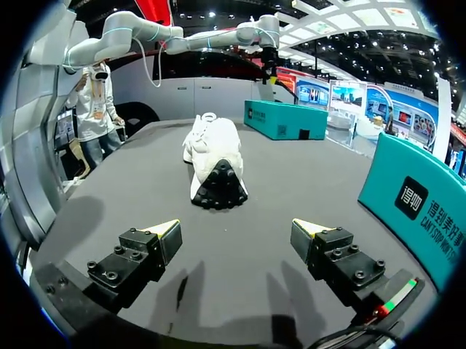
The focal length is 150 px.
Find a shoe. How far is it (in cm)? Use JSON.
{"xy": [212, 143], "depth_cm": 20.0}
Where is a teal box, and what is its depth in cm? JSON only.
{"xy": [282, 121], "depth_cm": 55.4}
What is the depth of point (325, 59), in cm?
447.1
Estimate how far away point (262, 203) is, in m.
0.243
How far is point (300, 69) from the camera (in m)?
5.198
